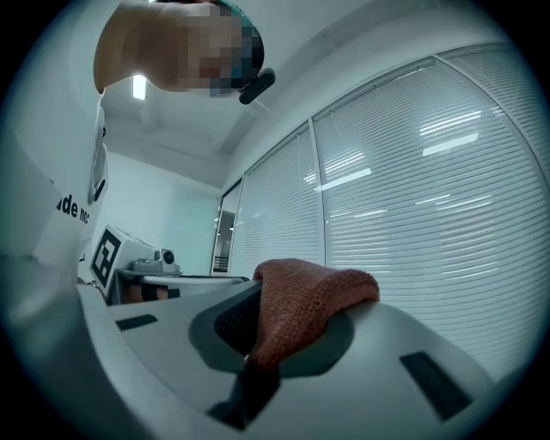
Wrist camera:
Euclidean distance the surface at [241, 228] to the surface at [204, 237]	100.9 centimeters
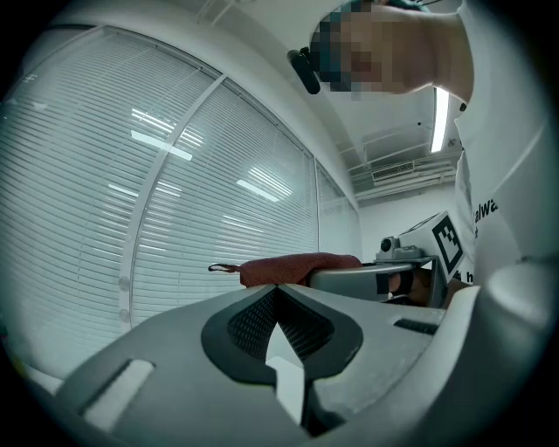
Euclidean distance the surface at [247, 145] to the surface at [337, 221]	127.3 centimeters
